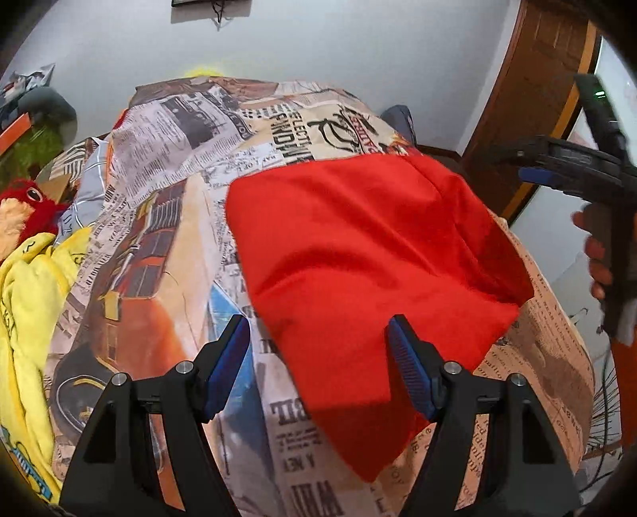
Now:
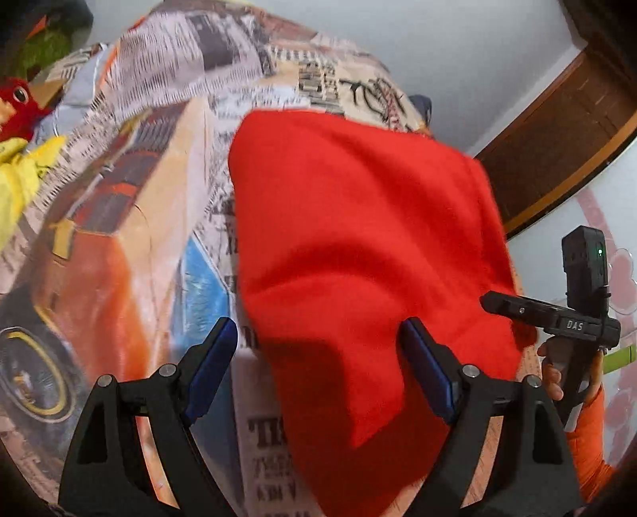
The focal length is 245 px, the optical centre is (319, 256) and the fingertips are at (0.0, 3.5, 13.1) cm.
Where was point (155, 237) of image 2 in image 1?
[187, 292]
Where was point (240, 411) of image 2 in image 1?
[265, 400]
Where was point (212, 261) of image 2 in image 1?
[232, 299]
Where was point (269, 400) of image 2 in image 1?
[286, 387]
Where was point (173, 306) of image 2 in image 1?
[208, 337]
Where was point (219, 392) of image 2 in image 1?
[249, 389]
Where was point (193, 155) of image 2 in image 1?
[202, 223]
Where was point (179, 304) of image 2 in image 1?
[212, 335]
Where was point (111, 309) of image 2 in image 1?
[161, 350]
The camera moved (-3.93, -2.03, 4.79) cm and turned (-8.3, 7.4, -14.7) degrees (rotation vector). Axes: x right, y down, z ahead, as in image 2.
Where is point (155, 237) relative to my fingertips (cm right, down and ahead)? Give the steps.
In image 1: (187, 292)
Lens distortion: too large to triangulate
Depth ≈ 17.9 cm
Right of the camera ≈ -14.3 cm
Down from the camera ≈ -1.6 cm
From the fingertips = (right, down, depth) - fingertips = (-14.3, -1.6, 17.9) - (0.0, 3.5, 13.1) = (-14.3, -5.1, 4.8) cm
Between the fingers? no
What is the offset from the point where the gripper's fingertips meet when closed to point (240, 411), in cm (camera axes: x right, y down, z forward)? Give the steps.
In image 1: (265, 400)
Lens distortion: too large to triangulate
Depth ≈ 11.4 cm
Right of the camera ≈ -4.5 cm
Down from the camera ≈ 8.9 cm
From the fingertips = (right, down, depth) - fingertips = (-4.5, 8.9, 11.4) - (0.0, 3.5, 13.1) = (-4.5, 5.4, -1.7) cm
Between the fingers? no
